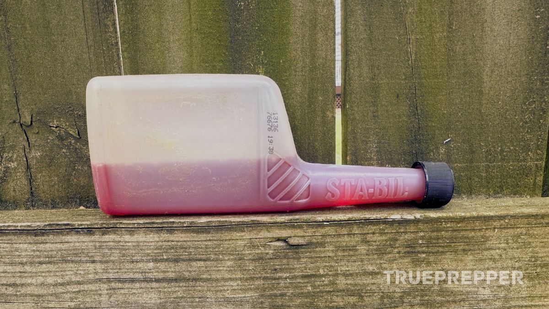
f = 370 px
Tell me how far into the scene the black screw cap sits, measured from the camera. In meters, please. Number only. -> 0.234
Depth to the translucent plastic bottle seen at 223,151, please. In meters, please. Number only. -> 0.222
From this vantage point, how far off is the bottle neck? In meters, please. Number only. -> 0.235
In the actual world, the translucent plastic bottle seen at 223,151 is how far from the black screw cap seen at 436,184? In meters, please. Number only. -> 0.135
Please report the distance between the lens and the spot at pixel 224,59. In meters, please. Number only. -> 0.274
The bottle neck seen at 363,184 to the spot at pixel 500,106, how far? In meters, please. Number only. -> 0.130
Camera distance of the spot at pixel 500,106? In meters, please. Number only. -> 0.274
